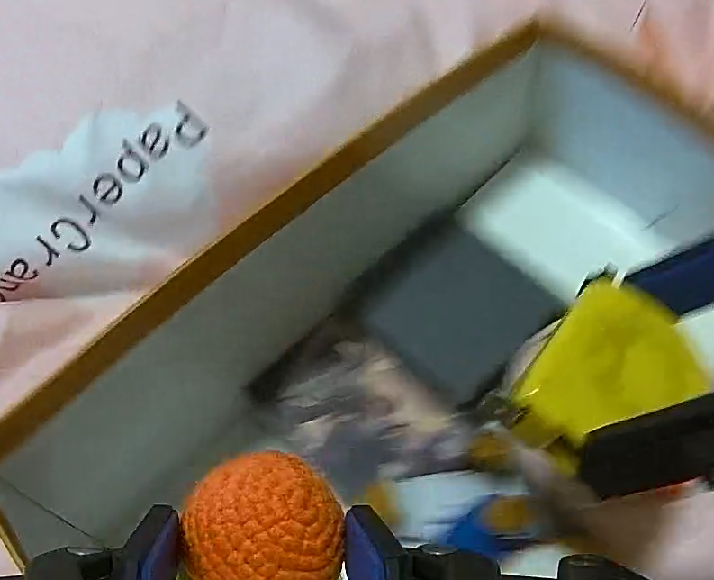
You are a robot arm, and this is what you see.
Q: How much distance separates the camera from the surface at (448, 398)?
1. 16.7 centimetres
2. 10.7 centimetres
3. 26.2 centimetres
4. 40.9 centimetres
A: 3.
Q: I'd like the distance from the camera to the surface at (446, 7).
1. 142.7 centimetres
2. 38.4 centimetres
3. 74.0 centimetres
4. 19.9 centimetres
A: 2.
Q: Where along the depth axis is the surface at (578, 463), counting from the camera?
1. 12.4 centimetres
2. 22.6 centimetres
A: 1.
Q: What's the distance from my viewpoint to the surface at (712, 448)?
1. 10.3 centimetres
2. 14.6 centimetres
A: 1.
